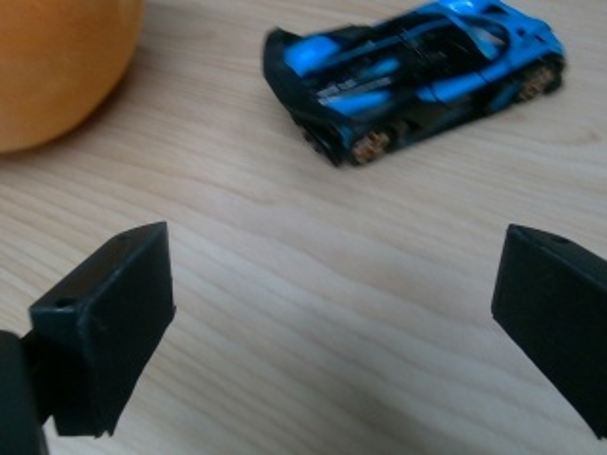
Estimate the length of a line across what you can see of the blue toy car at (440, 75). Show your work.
Actual span ≈ 13.2 cm
Edge pixels: (283, 103), (563, 54)
Apparent span = √((563 - 283)² + (103 - 54)²) = 284 px
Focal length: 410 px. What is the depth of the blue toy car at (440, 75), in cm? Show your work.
Depth = focal length × actual span / apparent span = 410 × 13.2 / 284 = 19.1 cm
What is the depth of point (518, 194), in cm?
17.3
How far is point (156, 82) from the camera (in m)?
0.225
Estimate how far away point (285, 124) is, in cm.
20.3
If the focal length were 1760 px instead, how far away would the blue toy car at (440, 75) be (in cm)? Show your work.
Depth = focal length × actual span / apparent span = 1760 × 13.2 / 284 = 81.8 cm
